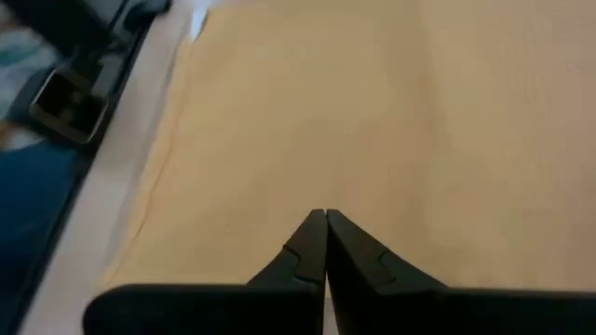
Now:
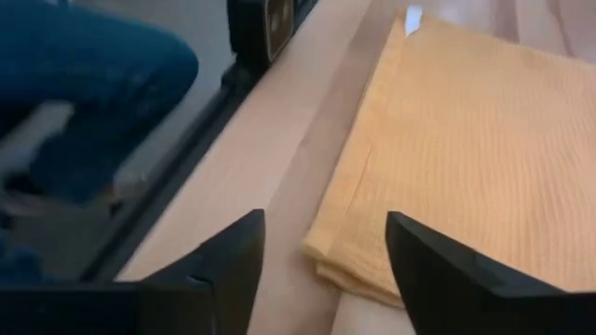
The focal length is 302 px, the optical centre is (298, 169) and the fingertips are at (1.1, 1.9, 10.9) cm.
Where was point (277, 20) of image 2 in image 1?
[71, 108]
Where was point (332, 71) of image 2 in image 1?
[147, 118]
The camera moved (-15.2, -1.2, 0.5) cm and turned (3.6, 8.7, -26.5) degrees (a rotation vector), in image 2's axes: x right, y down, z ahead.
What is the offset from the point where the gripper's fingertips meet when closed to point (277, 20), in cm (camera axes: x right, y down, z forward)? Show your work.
Match in image 1: (71, 108)
Lens distortion: small
With the camera's turn undone = (71, 108) rotated by (-3.6, -8.7, 26.5) degrees = (53, 5)
Shift in x = 53 - 277 = -224 px
Pixels from centre = 53 - 298 = -245 px
Depth = (focal length * move right - pixels from centre * move ahead) / shift = (302 * (-15.2) - (-245) * 0.5) / (-224) = (-4590.4 - (-122.5)) / (-224) = -4467.9 / (-224) = 19.9 cm
Right of the camera = (x - centre x) * depth / focal length = (277 - 298) * 19.9 / 302 = -1.4 cm
Down from the camera = (y - centre y) * depth / focal length = (20 - 169) * 19.9 / 302 = -9.8 cm
From the fingertips = (right, down, depth) - fingertips = (-1.4, -9.8, 19.9) - (1.1, 1.9, 10.9) = (-2.5, -11.7, 9.0) cm
Between the fingers? no
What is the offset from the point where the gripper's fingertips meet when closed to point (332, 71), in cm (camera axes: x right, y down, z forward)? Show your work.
Match in image 1: (147, 118)
Lens distortion: small
With the camera's turn undone = (147, 118) rotated by (-3.6, -8.7, 26.5) degrees = (128, 56)
Shift in x = 128 - 332 = -204 px
Pixels from centre = 128 - 298 = -170 px
Depth = (focal length * move right - pixels from centre * move ahead) / shift = (302 * (-15.2) - (-170) * 0.5) / (-204) = (-4590.4 - (-85)) / (-204) = -4505.4 / (-204) = 22.1 cm
Right of the camera = (x - centre x) * depth / focal length = (332 - 298) * 22.1 / 302 = 2.5 cm
Down from the camera = (y - centre y) * depth / focal length = (71 - 169) * 22.1 / 302 = -7.2 cm
From the fingertips = (right, down, depth) - fingertips = (2.5, -7.2, 22.1) - (1.1, 1.9, 10.9) = (1.4, -9.1, 11.2) cm
Between the fingers? no
